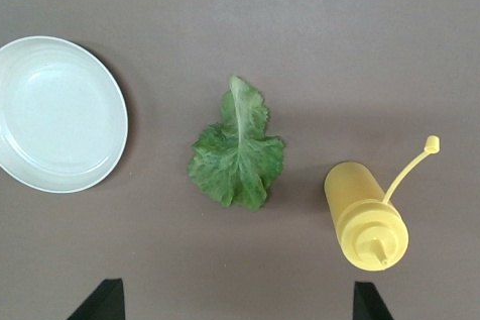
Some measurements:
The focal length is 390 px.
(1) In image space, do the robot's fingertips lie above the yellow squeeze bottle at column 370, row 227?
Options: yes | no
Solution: no
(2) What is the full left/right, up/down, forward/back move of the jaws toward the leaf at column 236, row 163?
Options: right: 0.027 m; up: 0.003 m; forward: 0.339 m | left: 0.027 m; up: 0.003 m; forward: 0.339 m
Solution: left: 0.027 m; up: 0.003 m; forward: 0.339 m
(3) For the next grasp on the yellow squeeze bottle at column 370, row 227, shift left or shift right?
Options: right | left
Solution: right
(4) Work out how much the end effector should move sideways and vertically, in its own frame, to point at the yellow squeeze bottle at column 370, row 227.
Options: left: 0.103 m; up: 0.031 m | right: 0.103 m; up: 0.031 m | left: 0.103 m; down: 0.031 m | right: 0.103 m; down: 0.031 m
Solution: right: 0.103 m; down: 0.031 m
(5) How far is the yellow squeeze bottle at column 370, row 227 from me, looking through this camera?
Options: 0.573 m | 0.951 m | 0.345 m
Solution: 0.345 m
